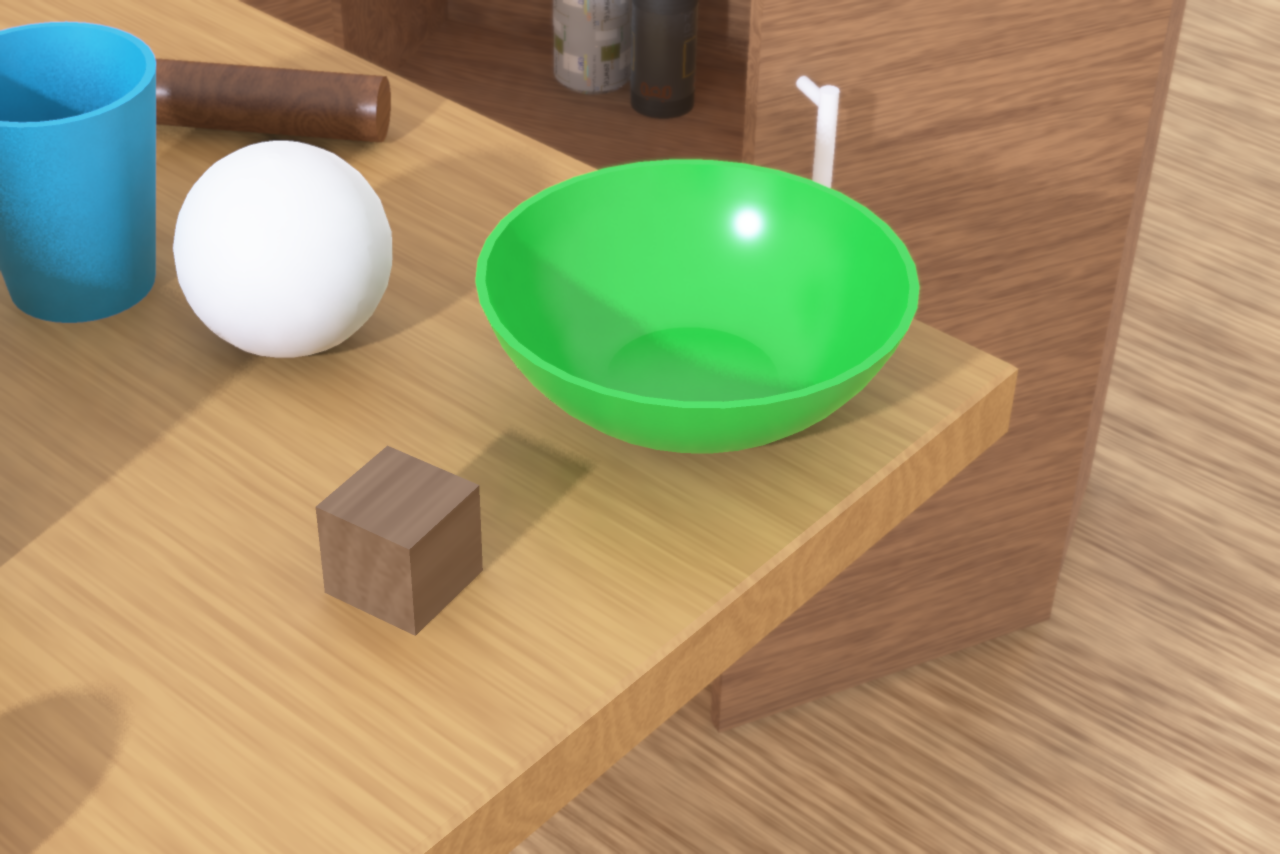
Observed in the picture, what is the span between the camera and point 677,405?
561mm

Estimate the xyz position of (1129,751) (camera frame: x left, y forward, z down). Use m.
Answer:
(-0.359, 1.473, 0.238)

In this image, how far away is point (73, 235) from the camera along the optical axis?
2.088ft

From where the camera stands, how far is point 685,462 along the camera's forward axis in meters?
0.61

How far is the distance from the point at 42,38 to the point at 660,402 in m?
0.25

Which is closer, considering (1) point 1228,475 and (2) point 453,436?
(2) point 453,436

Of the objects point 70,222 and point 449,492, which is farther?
point 70,222

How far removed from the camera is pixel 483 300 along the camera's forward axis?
599 millimetres

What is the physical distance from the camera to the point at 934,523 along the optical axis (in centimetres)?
144.4

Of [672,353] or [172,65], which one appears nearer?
[672,353]

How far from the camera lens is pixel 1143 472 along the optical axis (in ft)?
5.67

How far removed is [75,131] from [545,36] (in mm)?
1076

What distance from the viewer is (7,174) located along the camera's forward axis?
2.028 ft

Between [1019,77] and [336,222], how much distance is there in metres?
0.72

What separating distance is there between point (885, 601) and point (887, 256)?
86.7cm

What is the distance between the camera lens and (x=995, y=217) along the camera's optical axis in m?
1.29

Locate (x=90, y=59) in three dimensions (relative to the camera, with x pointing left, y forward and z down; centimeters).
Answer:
(18.1, 66.1, -12.1)
